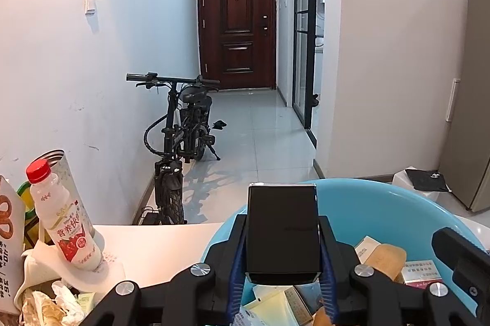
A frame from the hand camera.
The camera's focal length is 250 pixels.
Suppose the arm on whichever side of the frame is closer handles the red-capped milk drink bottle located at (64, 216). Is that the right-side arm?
No.
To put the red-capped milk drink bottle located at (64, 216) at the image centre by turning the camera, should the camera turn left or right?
Left.
